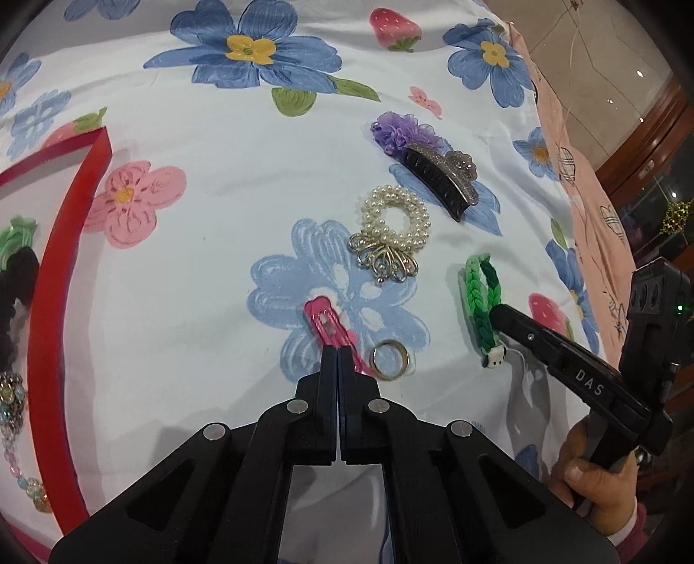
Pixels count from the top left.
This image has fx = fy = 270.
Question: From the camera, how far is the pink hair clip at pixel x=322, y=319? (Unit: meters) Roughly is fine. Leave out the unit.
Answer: 0.14

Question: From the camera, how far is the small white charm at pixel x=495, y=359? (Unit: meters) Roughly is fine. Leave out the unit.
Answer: 0.16

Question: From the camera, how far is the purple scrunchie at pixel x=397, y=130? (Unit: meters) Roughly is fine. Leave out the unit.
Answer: 0.25

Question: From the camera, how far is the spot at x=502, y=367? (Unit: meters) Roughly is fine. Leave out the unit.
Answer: 0.16

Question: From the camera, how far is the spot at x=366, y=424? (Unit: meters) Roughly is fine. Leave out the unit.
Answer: 0.07

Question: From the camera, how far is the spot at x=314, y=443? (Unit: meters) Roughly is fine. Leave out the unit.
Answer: 0.07

